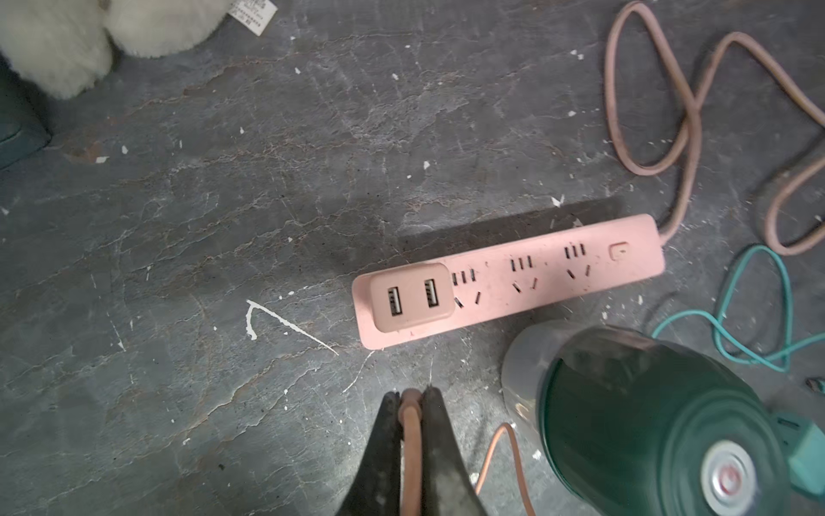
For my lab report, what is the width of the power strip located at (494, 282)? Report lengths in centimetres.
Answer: approximately 4.4 cm
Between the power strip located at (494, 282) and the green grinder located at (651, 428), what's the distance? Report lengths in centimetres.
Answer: approximately 9.9 cm
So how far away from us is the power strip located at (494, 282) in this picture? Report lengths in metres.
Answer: approximately 0.192 m
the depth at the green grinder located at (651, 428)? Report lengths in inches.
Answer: approximately 4.4 in
